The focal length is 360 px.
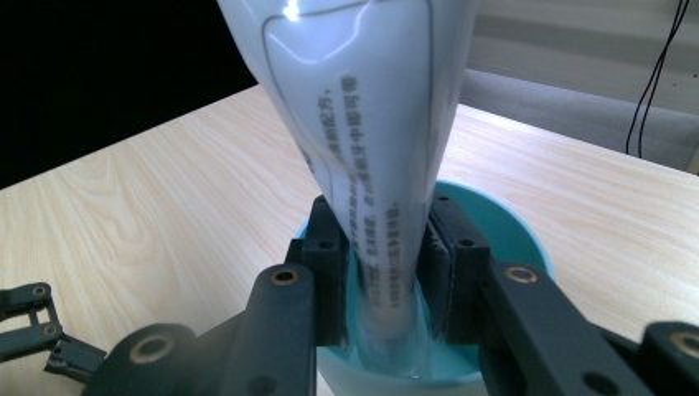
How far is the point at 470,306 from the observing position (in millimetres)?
75

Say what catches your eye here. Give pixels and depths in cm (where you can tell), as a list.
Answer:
- teal cup (516,236): 13.0 cm
- white tube (371,149)

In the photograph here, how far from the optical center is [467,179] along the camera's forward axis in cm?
30.8

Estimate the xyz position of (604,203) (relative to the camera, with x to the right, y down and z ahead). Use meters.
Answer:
(0.190, 0.005, 0.264)

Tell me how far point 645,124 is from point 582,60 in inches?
11.93

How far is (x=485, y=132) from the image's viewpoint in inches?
14.19

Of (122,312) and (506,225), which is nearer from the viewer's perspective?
(506,225)

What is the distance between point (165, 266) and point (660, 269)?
1.090ft

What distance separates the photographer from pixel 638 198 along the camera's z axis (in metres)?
0.264

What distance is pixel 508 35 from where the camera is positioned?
1.360 meters

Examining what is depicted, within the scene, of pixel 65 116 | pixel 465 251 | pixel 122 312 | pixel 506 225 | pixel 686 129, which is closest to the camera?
pixel 465 251

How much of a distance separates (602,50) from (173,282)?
142.2 cm

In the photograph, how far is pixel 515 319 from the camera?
0.058 metres

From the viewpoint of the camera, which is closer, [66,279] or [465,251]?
[465,251]

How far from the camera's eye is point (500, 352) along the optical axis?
0.217ft

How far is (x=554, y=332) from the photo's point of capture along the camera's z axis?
54 mm

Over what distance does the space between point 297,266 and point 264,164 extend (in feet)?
1.000

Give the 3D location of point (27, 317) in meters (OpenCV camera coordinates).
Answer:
(-0.223, 0.083, 0.248)
